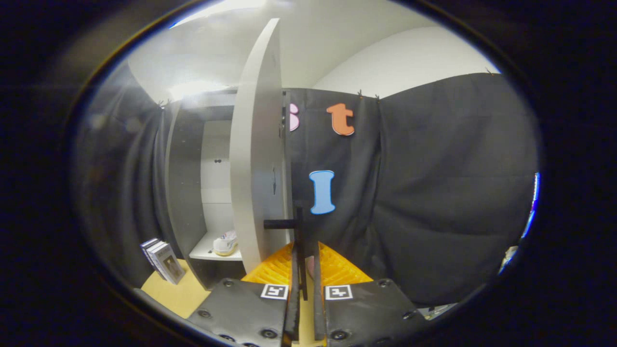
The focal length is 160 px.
Question: The point at (355, 145) is how far from the camera? Roughly is fine. Spell it out.
Answer: Twenty-nine centimetres.

Question: Find the distance between the point at (348, 189) and the point at (378, 107). Roughly is fine. Spell it out.
Answer: Twenty-three centimetres.

Question: distance from camera to the point at (346, 135)? Roughly is fine. Spell it out.
Answer: Twenty-nine centimetres.

Question: How much distance separates the camera from the point at (343, 101)? Roughly is fine. Spell it out.
Answer: Twenty-eight centimetres.

